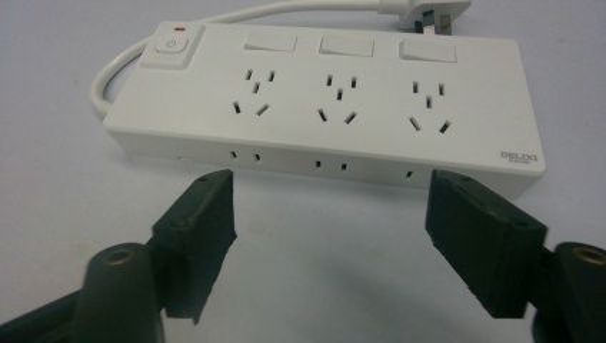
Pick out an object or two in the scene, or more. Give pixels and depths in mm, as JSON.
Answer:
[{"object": "white plastic three-socket power strip", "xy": [326, 107], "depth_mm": 156}]

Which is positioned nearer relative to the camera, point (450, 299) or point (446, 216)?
point (446, 216)

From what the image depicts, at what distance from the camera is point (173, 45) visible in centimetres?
18.3

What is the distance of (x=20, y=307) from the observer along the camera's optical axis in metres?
0.143

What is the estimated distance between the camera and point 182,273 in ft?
0.225

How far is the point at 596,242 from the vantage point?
139mm

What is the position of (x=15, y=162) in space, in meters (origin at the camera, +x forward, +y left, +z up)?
(0.183, 0.171, 0.005)

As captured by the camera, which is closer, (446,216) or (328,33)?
(446,216)

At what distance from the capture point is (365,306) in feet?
0.437

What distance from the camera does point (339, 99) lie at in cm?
16.2

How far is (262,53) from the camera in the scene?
0.178 metres

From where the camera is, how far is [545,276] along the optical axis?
65mm

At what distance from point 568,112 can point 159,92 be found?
0.228m

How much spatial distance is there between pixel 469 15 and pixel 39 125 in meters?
0.297

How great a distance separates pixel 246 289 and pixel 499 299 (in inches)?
4.01

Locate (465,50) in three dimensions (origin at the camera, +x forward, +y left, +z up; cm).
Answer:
(16.9, -8.9, 6.6)

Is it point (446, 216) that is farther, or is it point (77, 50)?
point (77, 50)

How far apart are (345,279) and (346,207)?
34mm
